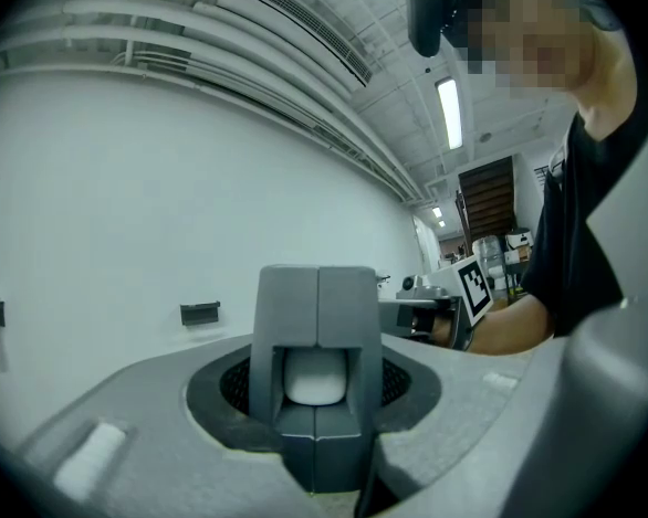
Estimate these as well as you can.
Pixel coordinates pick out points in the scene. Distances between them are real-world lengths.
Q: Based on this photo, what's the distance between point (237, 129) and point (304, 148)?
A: Approximately 67.7 centimetres.
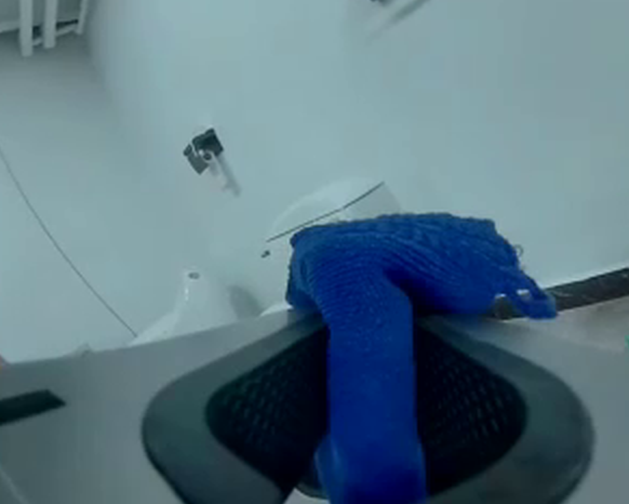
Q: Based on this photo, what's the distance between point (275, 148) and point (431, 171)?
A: Approximately 61.8 centimetres.
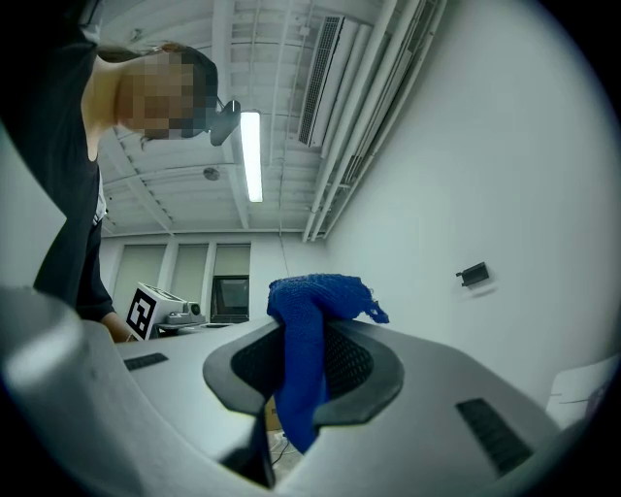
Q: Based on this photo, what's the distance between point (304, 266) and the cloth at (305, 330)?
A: Approximately 271.8 centimetres.
